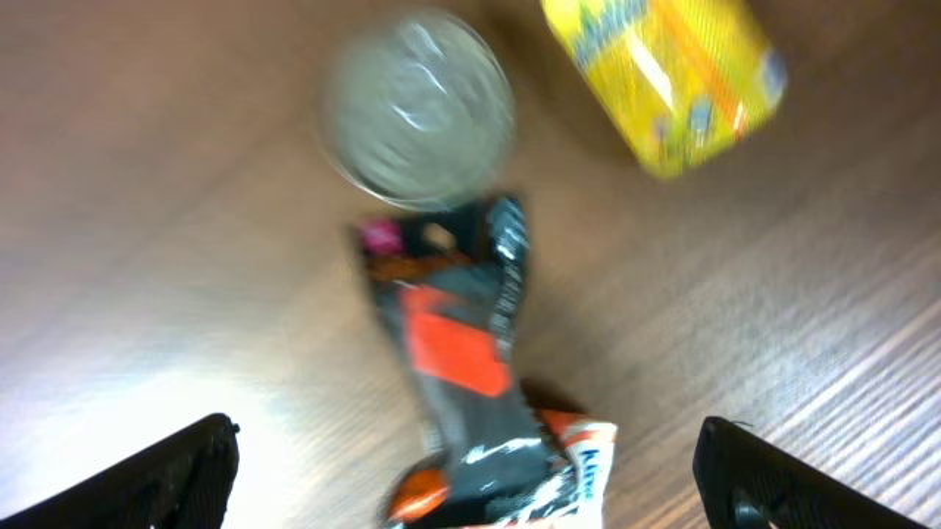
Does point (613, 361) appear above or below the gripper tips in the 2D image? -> above
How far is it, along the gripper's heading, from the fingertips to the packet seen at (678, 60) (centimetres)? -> 11.7 cm
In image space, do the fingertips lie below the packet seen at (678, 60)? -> yes
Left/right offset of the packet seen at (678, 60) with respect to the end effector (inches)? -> 3.0 in to the right
